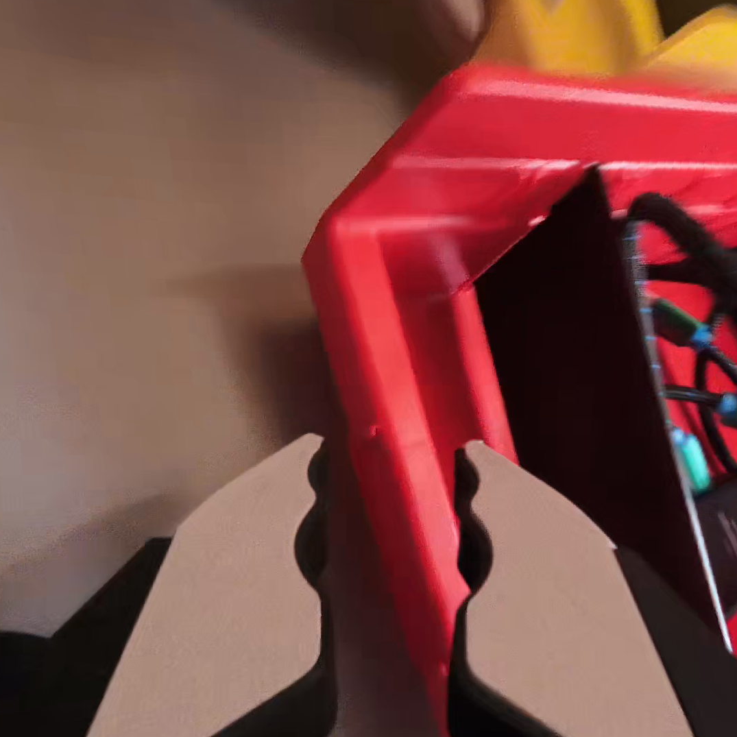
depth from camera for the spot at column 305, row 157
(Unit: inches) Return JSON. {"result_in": 9.5}
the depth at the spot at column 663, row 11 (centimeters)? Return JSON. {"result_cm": 34.5}
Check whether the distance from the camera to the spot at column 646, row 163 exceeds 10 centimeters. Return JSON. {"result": true}
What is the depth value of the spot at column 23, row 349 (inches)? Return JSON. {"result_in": 7.1}
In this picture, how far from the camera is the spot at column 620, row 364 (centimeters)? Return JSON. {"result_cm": 18.0}
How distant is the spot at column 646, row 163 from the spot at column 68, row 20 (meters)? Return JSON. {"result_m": 0.197}
